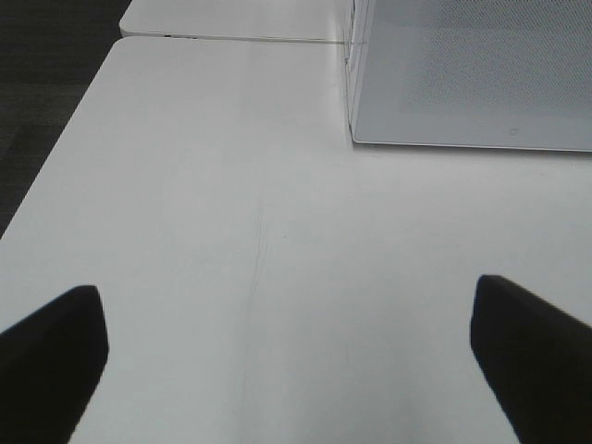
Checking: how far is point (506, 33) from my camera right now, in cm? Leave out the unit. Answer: 43.0
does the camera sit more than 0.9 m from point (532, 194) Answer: no
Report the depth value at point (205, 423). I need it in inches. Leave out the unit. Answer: 13.6
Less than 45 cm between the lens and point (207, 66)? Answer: no
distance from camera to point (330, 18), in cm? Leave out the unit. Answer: 78.8
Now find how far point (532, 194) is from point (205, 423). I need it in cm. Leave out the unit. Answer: 40.0
